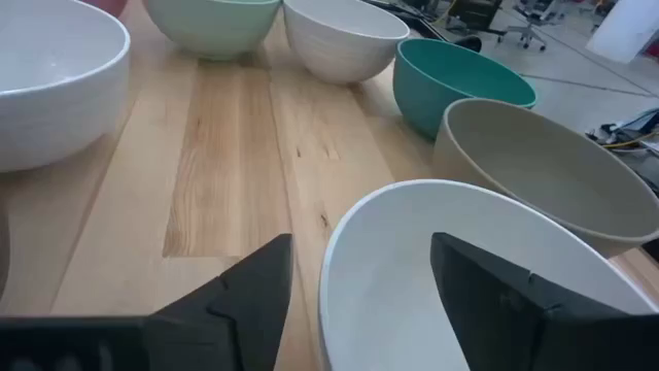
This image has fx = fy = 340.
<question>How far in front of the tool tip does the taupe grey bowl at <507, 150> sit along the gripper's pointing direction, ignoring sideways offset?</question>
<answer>The approach depth from the fingertips to the taupe grey bowl at <507, 150> is about 18.5 cm.</answer>
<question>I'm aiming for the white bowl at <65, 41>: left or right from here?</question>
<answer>To bring the tool in line with the white bowl at <65, 41>, nudge it left.</answer>
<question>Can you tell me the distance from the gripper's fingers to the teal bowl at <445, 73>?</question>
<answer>Measured from the fingertips, the teal bowl at <445, 73> is 35.6 cm away.</answer>
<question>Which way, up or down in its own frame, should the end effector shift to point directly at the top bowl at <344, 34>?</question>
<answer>For pointing at the top bowl at <344, 34>, the required vertical shift in the gripper's own frame is up.</answer>
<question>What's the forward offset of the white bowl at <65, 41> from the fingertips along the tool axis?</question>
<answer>Along the tool axis, the white bowl at <65, 41> sits beyond the tool tip by 17.5 cm.</answer>
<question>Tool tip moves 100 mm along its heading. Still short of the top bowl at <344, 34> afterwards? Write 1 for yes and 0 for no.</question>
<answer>1</answer>
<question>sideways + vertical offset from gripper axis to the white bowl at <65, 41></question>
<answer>In the tool frame, pointing the fingers straight at the white bowl at <65, 41> calls for a shift of 21.0 cm left and 7.1 cm up.</answer>
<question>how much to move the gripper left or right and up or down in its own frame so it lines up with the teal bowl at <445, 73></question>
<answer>To center the teal bowl at <445, 73> on the tool axis, the gripper moves 12.8 cm right and 4.3 cm up.</answer>
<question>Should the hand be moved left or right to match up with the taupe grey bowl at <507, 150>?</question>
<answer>The taupe grey bowl at <507, 150> is positioned to the gripper's right.</answer>
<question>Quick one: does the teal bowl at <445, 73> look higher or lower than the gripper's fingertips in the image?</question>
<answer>In the image, the teal bowl at <445, 73> appears higher than the gripper's fingertips.</answer>
